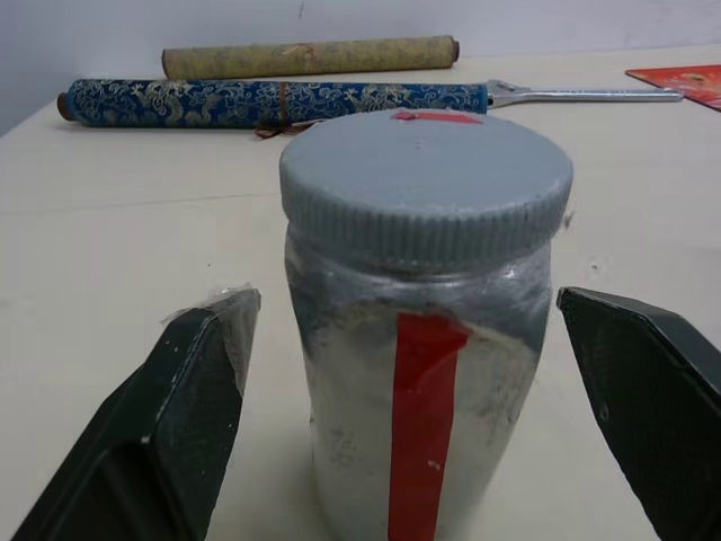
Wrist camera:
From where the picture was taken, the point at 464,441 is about three inches away.
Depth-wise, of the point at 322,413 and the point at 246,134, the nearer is the point at 322,413.
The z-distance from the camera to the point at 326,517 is five inches.
